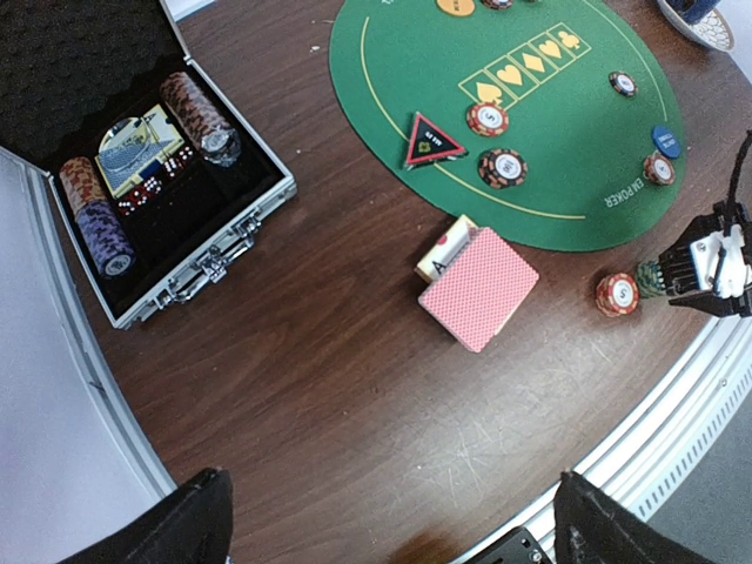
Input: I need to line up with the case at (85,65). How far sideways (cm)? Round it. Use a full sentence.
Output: The left/right gap between the gripper fingers and the case at (85,65) measures 28 centimeters to the left.
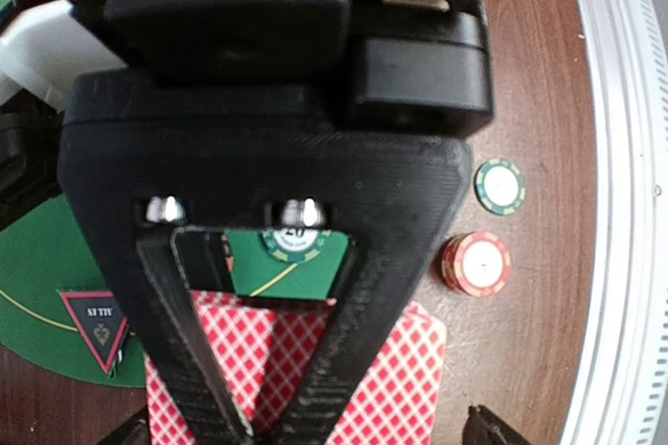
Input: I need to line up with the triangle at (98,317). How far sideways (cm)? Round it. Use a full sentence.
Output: The left/right gap between the gripper fingers and the triangle at (98,317) measures 14 centimeters to the left.
